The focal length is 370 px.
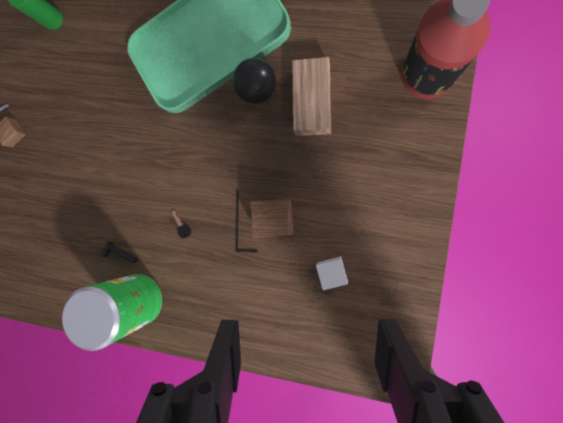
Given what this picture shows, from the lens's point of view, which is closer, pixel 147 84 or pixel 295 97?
pixel 295 97

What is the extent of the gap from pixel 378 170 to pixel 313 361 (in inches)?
10.53

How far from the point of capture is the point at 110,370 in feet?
5.049

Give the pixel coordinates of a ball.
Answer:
(254, 80)

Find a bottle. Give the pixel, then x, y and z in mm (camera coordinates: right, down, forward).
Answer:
(446,43), at (158, -160, 351)

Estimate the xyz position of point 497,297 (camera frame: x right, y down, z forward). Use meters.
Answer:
(0.769, 0.308, 1.302)

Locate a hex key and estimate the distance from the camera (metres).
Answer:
(236, 228), 0.506 metres

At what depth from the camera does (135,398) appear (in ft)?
4.980

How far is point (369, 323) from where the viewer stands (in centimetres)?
47.7

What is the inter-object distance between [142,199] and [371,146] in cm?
33.0

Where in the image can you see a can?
(110, 311)

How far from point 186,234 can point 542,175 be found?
4.303 feet

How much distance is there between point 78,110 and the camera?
0.553 m

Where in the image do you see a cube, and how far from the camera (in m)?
[272, 218], 0.455 m

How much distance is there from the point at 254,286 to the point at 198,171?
180 mm

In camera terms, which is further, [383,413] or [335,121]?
[383,413]

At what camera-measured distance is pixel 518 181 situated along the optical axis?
1300mm

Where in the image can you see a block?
(331, 273)

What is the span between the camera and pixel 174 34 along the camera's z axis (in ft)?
1.729

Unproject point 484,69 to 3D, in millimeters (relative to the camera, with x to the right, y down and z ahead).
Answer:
(732, -513, 1326)

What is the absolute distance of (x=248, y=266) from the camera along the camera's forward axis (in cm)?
50.5

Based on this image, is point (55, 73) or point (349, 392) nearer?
point (349, 392)

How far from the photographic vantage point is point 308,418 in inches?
55.16
